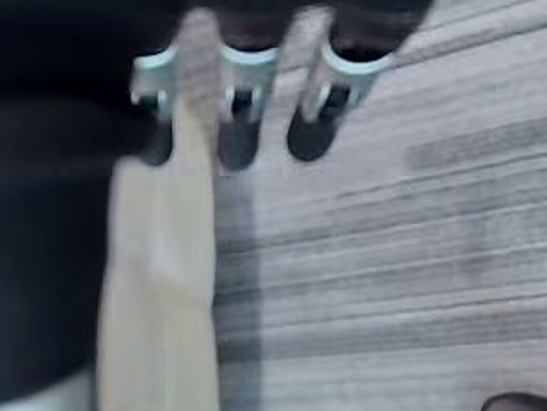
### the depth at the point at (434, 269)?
It's roughly 626 millimetres from the lens.

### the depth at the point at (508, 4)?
It's roughly 707 millimetres from the lens.

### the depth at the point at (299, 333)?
It's roughly 641 millimetres from the lens.

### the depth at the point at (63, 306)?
It's roughly 60 millimetres from the lens.

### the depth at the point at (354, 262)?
It's roughly 653 millimetres from the lens.

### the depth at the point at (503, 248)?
It's roughly 614 millimetres from the lens.

